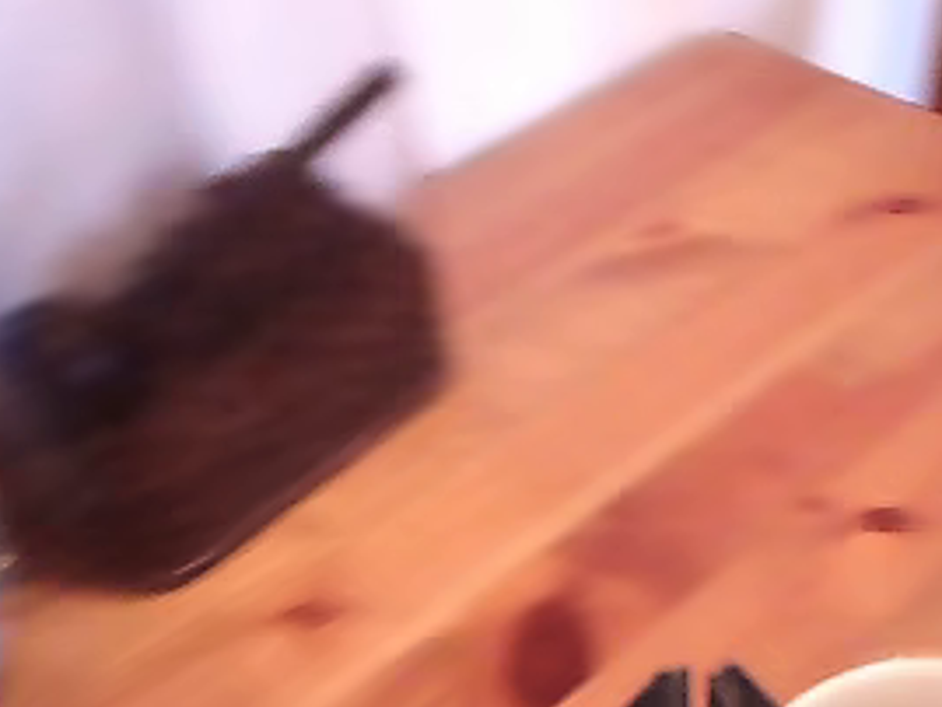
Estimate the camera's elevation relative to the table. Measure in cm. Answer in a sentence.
The camera is at 34 cm.

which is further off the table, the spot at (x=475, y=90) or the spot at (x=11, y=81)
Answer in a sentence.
It's the spot at (x=11, y=81).

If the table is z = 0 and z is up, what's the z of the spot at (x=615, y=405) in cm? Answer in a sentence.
It's 0 cm up.

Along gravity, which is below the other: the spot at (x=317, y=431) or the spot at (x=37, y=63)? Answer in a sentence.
It's the spot at (x=317, y=431).

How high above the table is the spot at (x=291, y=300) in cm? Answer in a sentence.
It's 5 cm up.

